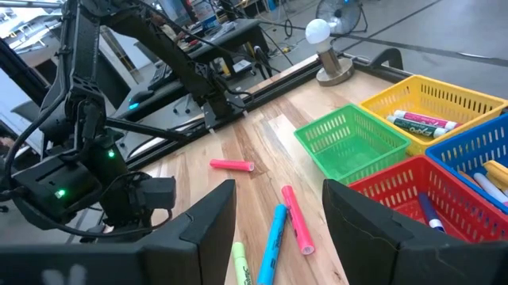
[request] If a robot misplaced the magenta marker at (425,119) onto the blue marker at (268,264)'s location, which direction in the image fixes it, left or right?
[reply] Right
[request] Would sliding the blue marker at (268,264) leftward in the image start closing the horizontal gap to the magenta marker at (425,119)?
[reply] No
[request] Bucketing x into two bins where bin 0 is the right half, which does the part of the yellow basket at (424,96) fall in, column 1 or column 0?
[reply] Column 0
